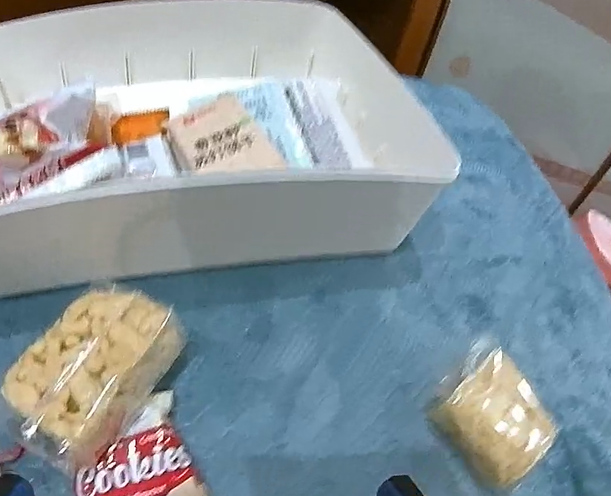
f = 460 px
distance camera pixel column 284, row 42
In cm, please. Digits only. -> 40.9
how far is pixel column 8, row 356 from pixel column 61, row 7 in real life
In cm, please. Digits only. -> 135.1
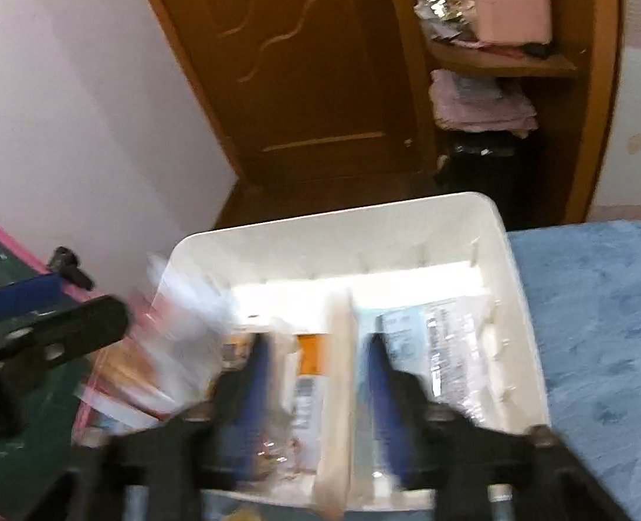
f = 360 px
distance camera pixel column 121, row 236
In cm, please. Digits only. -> 98.4
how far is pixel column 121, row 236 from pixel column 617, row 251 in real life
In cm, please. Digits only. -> 116.9
